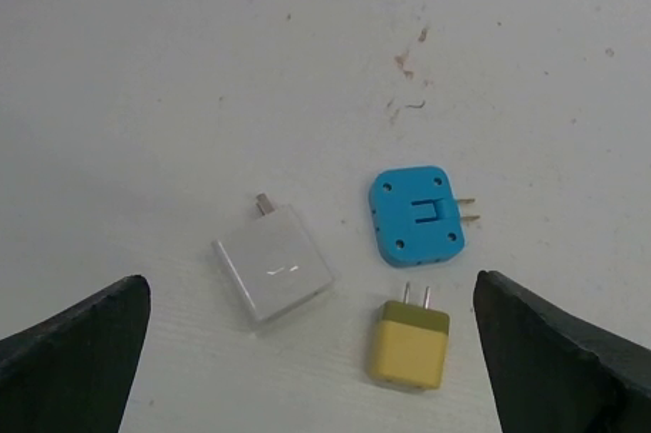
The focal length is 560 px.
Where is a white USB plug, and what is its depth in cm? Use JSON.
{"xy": [275, 267], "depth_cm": 32.7}
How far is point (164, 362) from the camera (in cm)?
32.0
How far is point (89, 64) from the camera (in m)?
0.388
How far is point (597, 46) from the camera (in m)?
0.466
